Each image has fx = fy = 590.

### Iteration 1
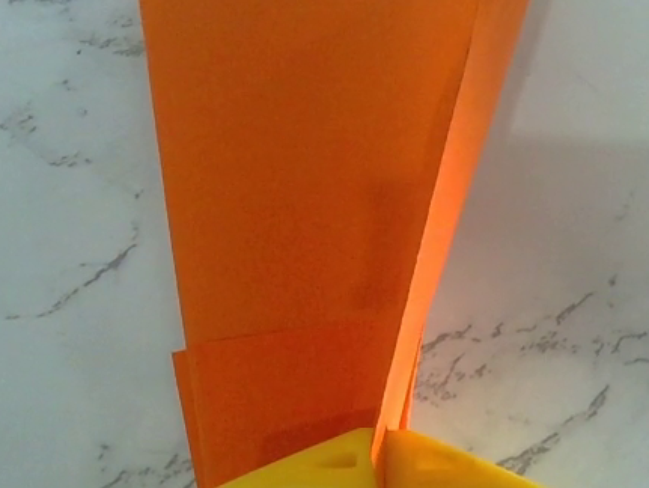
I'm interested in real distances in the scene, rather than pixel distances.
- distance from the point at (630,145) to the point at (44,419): 12.3cm
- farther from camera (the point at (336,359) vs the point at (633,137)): the point at (633,137)

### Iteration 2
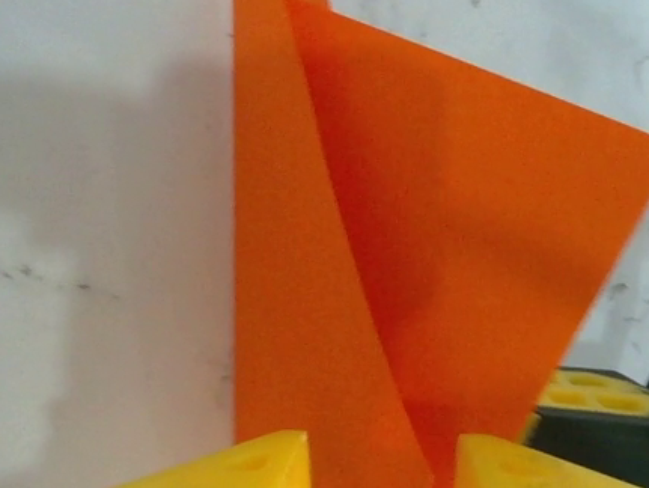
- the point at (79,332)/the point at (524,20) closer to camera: the point at (79,332)
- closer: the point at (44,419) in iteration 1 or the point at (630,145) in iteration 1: the point at (44,419) in iteration 1
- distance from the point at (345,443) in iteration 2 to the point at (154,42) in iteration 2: 7.8cm
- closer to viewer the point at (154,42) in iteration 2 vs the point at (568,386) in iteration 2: the point at (154,42) in iteration 2
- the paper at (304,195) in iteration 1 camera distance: 10.9cm
